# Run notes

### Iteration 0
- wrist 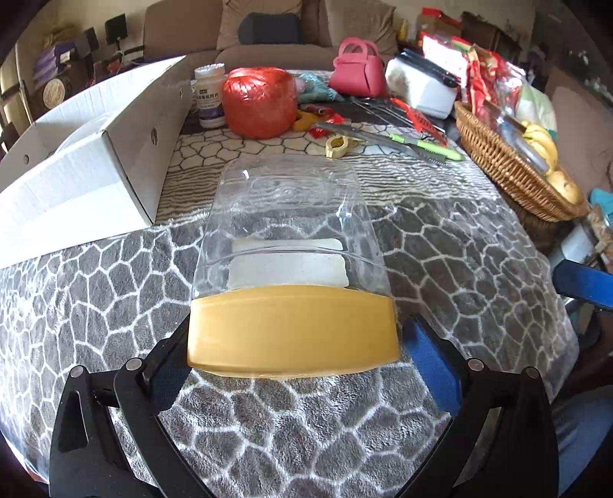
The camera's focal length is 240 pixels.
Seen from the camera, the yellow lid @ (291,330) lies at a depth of 3 in.

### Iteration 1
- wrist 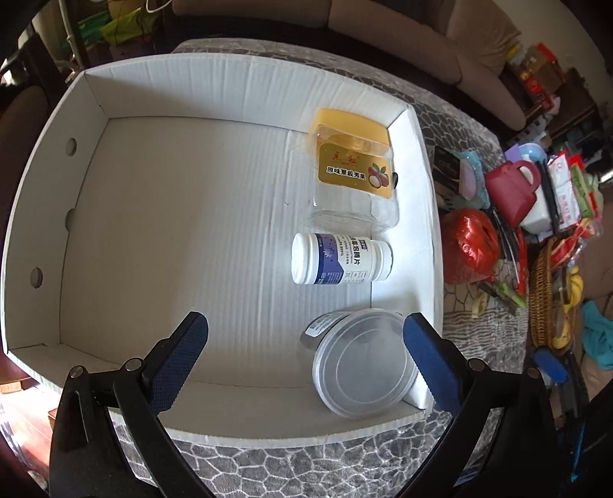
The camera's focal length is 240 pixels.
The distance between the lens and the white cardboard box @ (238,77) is 8 in.

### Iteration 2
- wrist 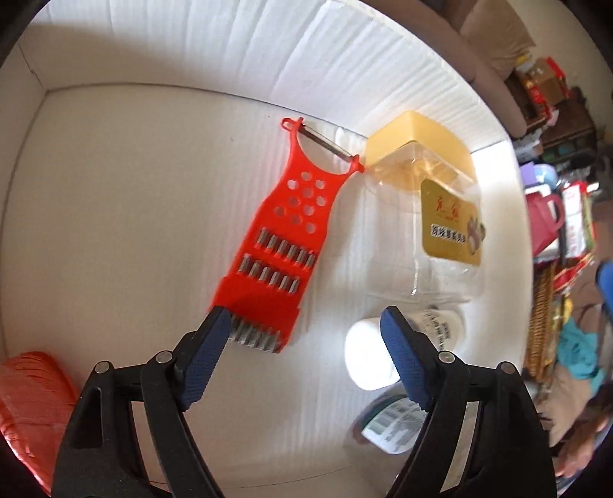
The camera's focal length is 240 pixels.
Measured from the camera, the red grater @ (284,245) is 5 in away.
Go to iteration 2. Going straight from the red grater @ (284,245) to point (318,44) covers 4 in.
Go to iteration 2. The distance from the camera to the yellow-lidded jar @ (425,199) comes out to 4 in.
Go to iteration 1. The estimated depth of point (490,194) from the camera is 15 in.
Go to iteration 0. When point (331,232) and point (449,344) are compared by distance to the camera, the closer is point (449,344).
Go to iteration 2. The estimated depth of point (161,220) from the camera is 5 in.
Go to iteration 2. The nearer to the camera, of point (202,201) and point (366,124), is point (202,201).
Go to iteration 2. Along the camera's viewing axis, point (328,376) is 6 in out.
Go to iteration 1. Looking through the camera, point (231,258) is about 9 in away.
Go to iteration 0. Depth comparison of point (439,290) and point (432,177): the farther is point (432,177).
